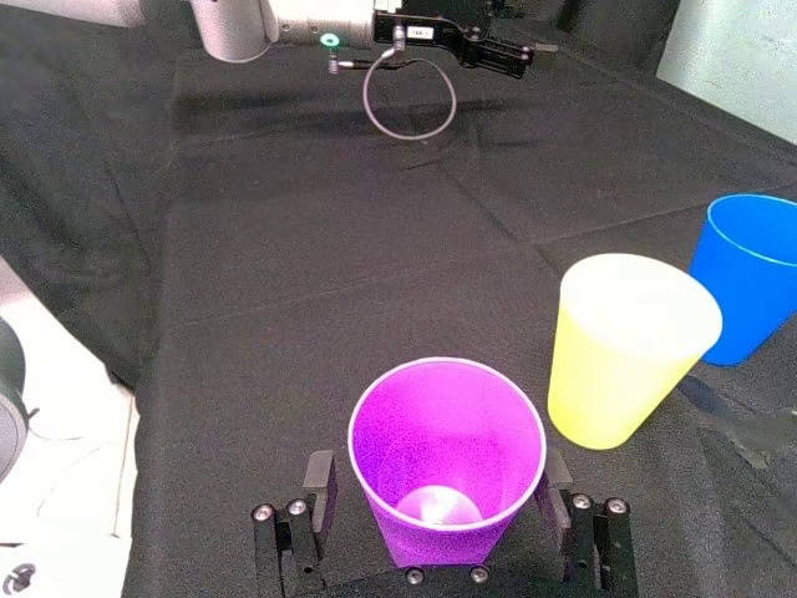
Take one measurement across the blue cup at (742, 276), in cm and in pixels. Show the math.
Physical size ≈ 9.3 cm
Opposite edges: (742, 193), (742, 360)
Size in the image = 360 - 193 = 167 px
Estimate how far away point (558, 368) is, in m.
0.23
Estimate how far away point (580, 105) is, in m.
0.56
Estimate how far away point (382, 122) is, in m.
0.53
